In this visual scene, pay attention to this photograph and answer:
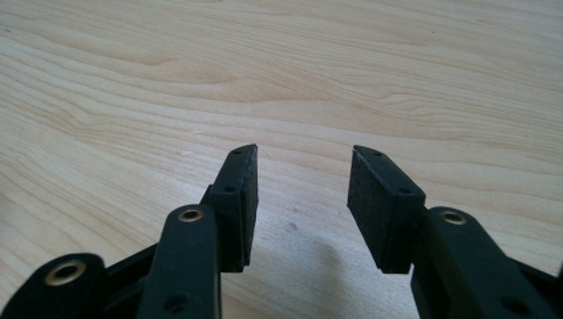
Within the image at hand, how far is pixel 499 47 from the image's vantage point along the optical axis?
0.224 meters

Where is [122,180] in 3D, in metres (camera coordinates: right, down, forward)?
(-0.077, 0.010, 0.140)

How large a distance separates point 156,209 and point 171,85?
0.088 metres

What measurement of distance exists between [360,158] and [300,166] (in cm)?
5.6

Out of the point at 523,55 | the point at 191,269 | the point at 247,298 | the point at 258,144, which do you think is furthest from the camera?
the point at 523,55

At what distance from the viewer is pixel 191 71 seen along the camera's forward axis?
0.193 meters

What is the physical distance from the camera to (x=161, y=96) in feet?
0.582

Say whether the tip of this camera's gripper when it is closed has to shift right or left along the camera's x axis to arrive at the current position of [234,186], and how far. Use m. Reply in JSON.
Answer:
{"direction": "left", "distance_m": 0.021}

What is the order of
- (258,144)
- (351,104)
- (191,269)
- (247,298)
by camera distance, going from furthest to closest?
(351,104) > (258,144) > (247,298) > (191,269)

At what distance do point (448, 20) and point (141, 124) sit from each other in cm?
26.0

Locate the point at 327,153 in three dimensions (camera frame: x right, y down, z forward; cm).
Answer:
(2.4, -0.3, 15.3)

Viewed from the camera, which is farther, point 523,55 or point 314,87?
point 523,55

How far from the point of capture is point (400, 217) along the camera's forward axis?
0.072 meters

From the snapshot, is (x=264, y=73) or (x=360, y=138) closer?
(x=360, y=138)

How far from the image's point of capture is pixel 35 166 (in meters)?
0.143

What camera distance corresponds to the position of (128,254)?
0.118 meters

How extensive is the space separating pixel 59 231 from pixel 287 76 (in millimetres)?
149

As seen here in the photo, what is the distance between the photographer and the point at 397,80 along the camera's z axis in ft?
0.637

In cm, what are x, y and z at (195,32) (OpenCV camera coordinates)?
(-6.6, -9.8, 22.4)

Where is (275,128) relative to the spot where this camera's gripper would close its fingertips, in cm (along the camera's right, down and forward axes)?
(-1.2, -2.4, 5.1)

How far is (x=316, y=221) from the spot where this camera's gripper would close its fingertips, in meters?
0.028

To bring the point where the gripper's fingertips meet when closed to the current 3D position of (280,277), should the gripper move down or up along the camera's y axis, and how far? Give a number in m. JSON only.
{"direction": "down", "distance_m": 0.040}

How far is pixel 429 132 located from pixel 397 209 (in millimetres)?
112

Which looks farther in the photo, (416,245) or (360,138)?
(360,138)

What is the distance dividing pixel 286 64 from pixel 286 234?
124mm

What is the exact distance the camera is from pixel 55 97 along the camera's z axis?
17.5 cm

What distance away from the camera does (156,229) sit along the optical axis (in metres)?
0.125
